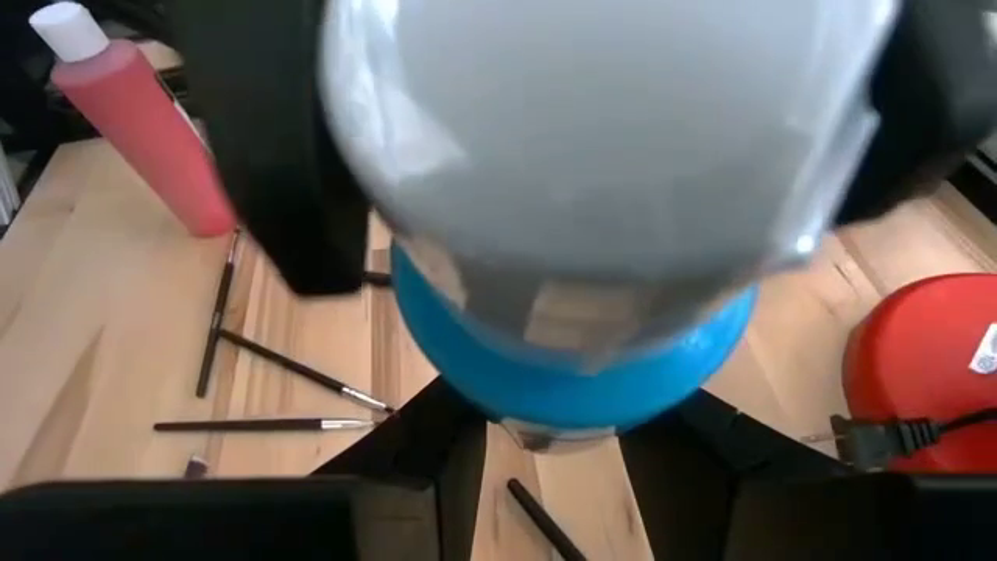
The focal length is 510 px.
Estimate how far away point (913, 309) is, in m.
0.27
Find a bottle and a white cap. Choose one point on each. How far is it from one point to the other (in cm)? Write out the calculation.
Bottle: pixel (105, 77), depth ≈ 29.2 cm
White cap: pixel (67, 39), depth ≈ 28.4 cm
Difference across the image ≈ 2.3 cm
Depth difference = 29.2 − 28.4 = 0.8 cm
Total distance = √(difference across the image² + depth difference²) = √(2.3² + 0.8²) = 2.4 cm
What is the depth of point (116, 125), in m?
0.31
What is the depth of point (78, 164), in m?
0.48
